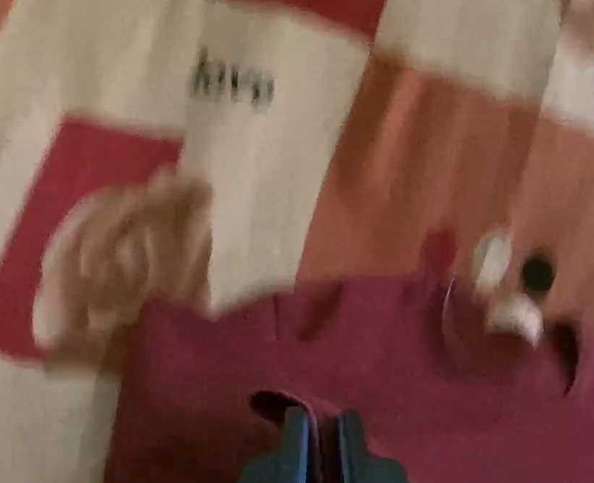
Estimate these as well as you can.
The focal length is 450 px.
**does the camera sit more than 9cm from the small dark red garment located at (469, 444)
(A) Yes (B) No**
(A) Yes

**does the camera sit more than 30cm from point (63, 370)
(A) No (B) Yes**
(A) No

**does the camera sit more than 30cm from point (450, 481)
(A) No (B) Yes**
(A) No

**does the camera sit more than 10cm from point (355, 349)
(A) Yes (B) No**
(A) Yes

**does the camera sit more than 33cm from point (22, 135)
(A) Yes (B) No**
(B) No

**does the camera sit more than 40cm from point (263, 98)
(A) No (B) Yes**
(A) No

